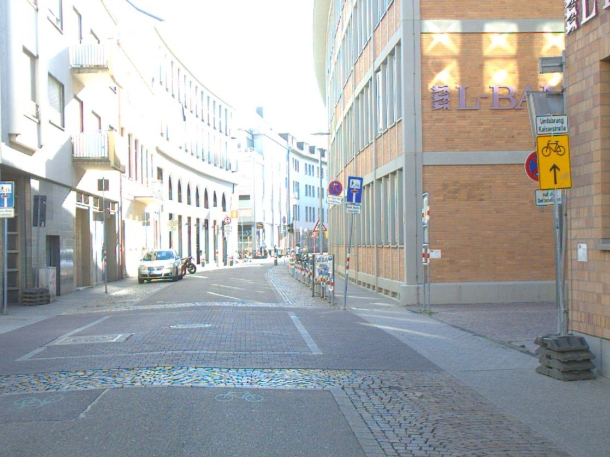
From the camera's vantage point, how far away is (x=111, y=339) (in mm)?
14596

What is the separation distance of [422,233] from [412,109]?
3020 millimetres

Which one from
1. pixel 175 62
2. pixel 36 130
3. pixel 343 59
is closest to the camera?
pixel 36 130

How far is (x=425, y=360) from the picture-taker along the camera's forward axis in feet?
40.2

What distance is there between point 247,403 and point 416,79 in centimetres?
1553

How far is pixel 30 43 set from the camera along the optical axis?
2438cm

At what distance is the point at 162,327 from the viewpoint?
16653mm

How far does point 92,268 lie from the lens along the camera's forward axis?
3476 centimetres

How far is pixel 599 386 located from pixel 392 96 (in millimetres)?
16401

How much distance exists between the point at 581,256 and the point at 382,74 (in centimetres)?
1608

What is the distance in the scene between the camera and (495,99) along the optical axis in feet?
75.1

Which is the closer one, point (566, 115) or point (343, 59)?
point (566, 115)

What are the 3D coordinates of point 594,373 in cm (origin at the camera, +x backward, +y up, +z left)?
(-1032, -161, -336)

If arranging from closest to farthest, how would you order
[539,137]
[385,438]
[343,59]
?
[385,438] → [539,137] → [343,59]

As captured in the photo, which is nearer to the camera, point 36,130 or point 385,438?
point 385,438

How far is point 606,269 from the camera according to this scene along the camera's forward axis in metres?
10.5

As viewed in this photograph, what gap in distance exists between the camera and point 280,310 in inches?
837

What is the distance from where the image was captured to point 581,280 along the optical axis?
11257 millimetres

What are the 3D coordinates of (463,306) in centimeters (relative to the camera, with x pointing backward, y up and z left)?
(-2155, -182, -386)

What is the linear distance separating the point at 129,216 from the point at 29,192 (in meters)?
19.9

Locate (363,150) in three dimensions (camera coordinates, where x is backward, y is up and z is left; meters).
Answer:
(-30.96, 2.60, -2.04)

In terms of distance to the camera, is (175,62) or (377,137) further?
(175,62)

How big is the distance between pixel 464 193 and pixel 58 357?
13.1 meters
